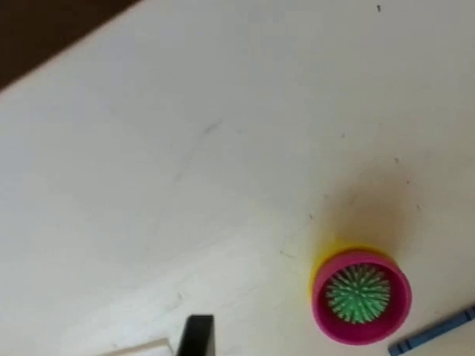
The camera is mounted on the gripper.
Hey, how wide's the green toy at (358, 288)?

Best guess: 3.8 centimeters.

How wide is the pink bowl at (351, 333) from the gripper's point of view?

I'd say 5.9 centimeters.

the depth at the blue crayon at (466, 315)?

40.4 centimeters or so.

